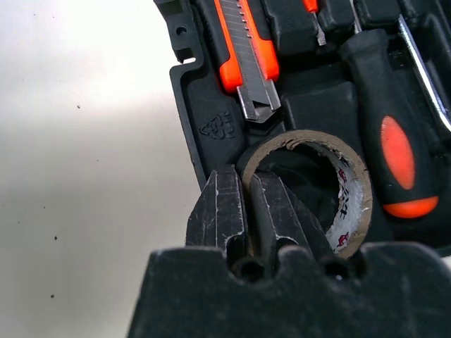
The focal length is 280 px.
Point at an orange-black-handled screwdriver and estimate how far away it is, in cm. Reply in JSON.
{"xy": [397, 151], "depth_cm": 12.3}
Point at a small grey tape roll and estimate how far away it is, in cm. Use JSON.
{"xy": [347, 234], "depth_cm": 10.6}
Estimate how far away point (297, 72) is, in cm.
14.6
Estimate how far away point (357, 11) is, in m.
0.141
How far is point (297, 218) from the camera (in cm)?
7.0
